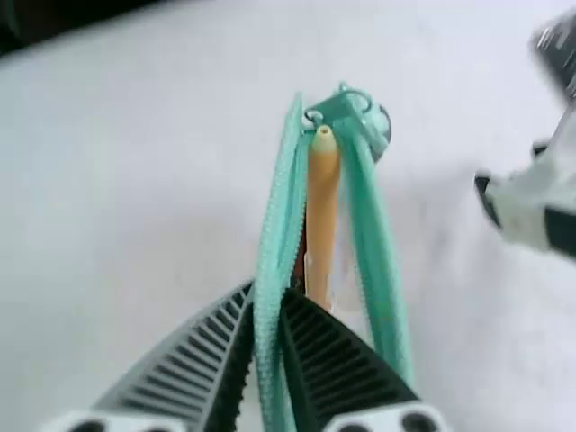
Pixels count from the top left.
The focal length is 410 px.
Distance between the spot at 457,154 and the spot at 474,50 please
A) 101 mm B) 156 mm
A)
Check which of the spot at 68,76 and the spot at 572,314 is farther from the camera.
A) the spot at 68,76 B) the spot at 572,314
A)
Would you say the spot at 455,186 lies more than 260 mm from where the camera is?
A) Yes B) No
A)
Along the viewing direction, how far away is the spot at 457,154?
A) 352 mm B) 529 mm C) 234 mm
A)
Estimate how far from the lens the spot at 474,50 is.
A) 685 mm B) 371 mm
B)
